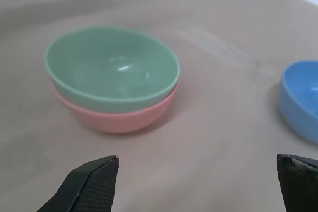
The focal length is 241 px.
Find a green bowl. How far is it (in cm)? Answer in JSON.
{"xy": [112, 66], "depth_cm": 30.7}
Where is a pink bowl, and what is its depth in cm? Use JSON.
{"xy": [119, 115], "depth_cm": 21.9}
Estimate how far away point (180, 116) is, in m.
0.30
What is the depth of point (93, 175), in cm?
7.5
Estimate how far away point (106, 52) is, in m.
0.29
